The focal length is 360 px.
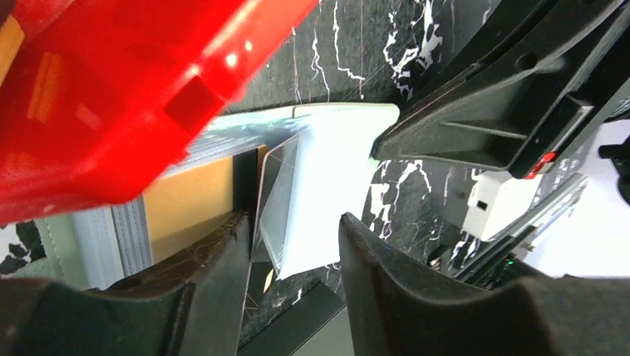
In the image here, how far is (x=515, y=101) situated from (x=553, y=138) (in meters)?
0.026

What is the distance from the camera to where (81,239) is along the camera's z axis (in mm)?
115

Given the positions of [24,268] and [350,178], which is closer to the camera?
[24,268]

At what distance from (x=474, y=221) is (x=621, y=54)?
22.0cm

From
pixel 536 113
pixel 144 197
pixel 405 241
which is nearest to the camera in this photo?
pixel 144 197

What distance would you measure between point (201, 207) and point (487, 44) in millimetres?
160

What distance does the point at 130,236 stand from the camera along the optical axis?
0.111m

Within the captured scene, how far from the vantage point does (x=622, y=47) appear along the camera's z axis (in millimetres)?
169

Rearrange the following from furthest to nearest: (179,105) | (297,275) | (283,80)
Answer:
(297,275), (283,80), (179,105)

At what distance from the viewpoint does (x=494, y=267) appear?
50.4 centimetres

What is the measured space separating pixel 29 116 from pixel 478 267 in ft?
1.688

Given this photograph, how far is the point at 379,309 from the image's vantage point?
0.080m

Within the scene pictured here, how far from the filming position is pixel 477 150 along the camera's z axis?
0.210 meters

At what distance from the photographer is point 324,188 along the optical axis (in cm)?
18.5

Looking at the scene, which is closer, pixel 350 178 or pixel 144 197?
pixel 144 197

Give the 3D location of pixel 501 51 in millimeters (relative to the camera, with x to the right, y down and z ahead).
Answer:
(93, -63, 182)

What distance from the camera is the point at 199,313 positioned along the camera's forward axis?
7.6cm

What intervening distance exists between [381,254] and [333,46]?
0.349 ft

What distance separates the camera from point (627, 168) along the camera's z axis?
24.1cm

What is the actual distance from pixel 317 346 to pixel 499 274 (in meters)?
0.386

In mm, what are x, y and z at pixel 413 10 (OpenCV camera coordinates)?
(51, -88, 189)

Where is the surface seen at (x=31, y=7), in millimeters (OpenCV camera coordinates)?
(-74, -45, 90)

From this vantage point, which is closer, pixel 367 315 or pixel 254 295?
pixel 367 315
